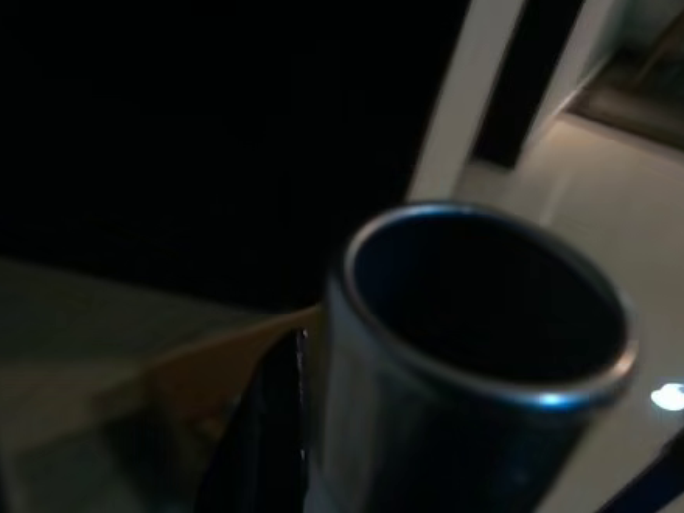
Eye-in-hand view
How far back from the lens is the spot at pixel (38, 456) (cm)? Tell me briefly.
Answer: Depth: 80.8 cm.
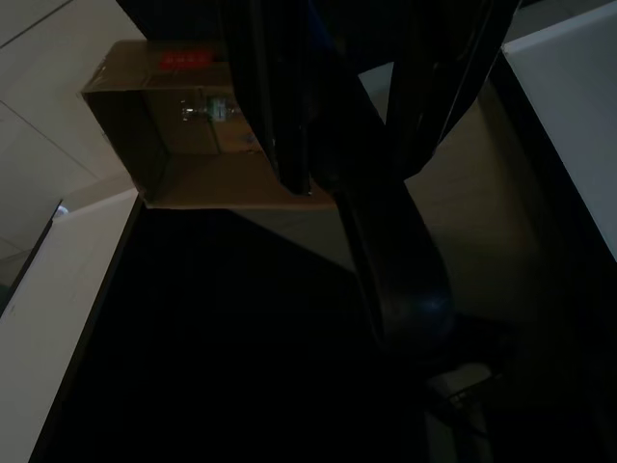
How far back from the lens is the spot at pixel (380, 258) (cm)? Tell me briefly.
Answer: Depth: 7.5 cm.
